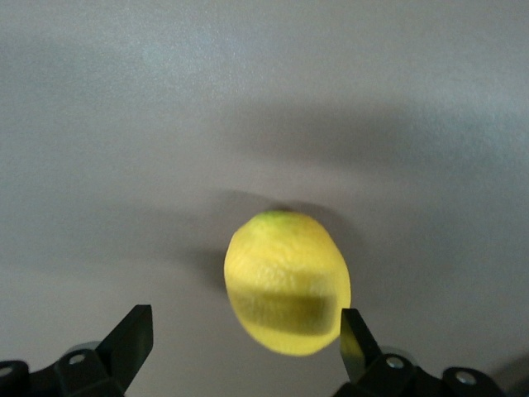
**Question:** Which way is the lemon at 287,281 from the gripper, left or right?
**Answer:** Right.

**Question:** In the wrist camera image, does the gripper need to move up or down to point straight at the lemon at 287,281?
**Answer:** Up.

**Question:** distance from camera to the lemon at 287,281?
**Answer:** Approximately 14.5 centimeters.

